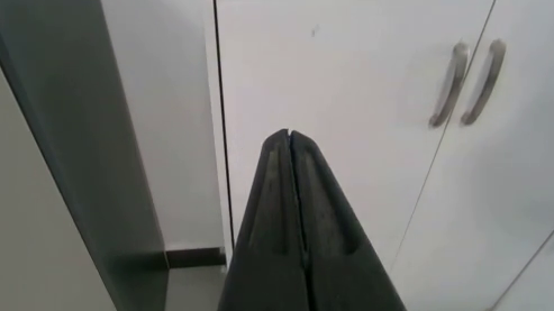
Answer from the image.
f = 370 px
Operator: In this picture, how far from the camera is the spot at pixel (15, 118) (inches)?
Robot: 11.4
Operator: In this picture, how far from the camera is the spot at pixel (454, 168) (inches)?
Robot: 15.5
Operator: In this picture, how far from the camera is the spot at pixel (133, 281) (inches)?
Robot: 22.0
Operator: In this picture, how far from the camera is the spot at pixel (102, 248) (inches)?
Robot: 17.3
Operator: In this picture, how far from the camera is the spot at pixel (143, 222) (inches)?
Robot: 24.8
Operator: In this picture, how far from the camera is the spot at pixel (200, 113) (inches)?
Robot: 23.1
